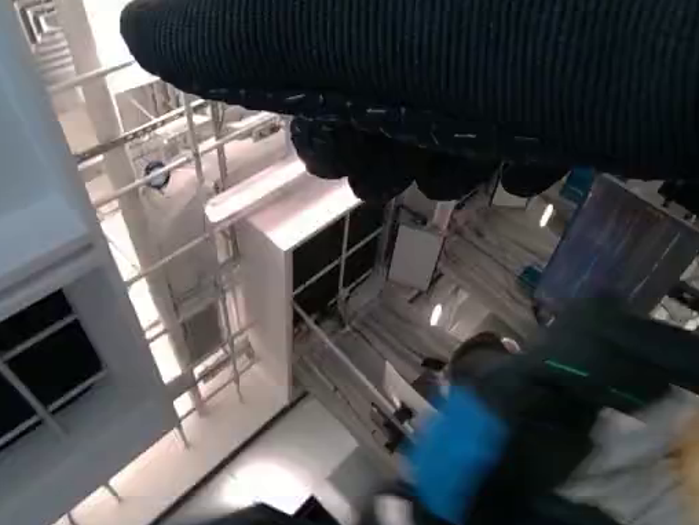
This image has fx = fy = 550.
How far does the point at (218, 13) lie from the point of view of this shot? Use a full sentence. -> Along the camera's viewing axis, the point at (218, 13) is 7.3 centimetres out.
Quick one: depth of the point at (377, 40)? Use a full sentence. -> The range from the camera to the point at (377, 40) is 6.4 centimetres.
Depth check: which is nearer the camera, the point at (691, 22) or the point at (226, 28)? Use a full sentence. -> Comparing the point at (691, 22) with the point at (226, 28), the nearer to the camera is the point at (691, 22).
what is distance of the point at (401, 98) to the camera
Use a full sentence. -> Seen from the camera, the point at (401, 98) lies at a depth of 6.7 centimetres.
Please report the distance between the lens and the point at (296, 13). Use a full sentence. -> The estimated depth of the point at (296, 13) from the camera is 6.8 centimetres.
